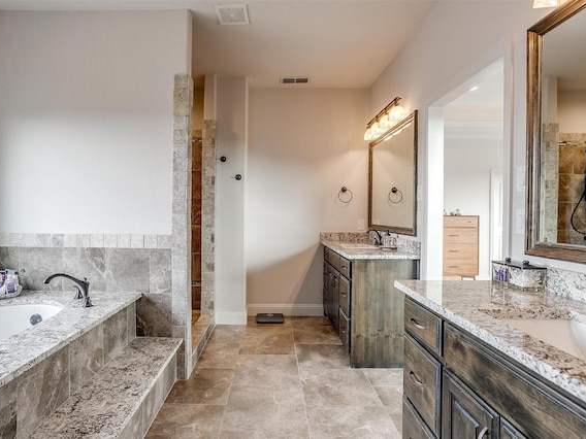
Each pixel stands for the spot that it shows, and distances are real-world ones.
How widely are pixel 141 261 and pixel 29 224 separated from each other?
907 mm

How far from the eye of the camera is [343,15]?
2.59 metres

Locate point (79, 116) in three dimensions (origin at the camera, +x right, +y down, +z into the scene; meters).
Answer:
(-1.59, -0.77, 2.47)

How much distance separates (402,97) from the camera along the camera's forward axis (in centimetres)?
311

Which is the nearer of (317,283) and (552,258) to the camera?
(552,258)

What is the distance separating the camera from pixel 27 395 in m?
1.39

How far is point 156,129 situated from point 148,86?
33 cm

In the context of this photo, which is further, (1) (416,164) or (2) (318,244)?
(2) (318,244)

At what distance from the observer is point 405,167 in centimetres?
305

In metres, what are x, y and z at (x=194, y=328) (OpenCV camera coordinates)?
(-0.95, 1.05, 3.22)

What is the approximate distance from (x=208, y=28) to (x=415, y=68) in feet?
5.70

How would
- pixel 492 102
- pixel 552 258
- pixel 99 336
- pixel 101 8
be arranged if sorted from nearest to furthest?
pixel 552 258, pixel 99 336, pixel 101 8, pixel 492 102

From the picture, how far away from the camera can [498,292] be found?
1.50 metres

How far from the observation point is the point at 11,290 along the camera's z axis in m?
2.32

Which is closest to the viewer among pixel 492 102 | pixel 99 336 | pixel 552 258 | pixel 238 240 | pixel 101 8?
pixel 552 258

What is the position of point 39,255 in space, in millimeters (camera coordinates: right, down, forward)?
(-1897, 266, 2461)

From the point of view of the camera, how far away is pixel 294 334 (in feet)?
11.3

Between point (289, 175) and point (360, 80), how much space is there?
1352 mm

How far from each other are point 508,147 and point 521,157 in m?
0.10

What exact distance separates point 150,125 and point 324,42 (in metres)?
1.68

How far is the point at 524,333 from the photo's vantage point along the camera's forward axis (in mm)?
990

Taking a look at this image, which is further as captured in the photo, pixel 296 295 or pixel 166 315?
pixel 296 295

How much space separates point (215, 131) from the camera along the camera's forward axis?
12.2ft
